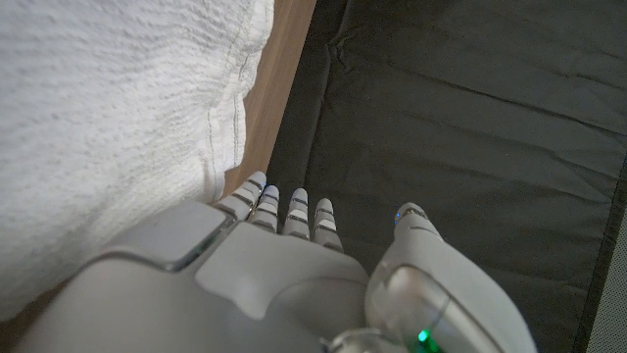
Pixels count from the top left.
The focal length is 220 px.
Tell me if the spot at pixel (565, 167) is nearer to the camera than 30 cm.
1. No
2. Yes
1.
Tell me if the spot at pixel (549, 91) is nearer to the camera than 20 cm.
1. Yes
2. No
2.
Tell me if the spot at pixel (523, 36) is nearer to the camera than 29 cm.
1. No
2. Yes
1.
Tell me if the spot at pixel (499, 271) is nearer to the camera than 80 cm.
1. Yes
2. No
1.
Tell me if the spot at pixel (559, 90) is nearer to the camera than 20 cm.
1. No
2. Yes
1.
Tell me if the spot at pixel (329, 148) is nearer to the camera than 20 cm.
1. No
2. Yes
1.
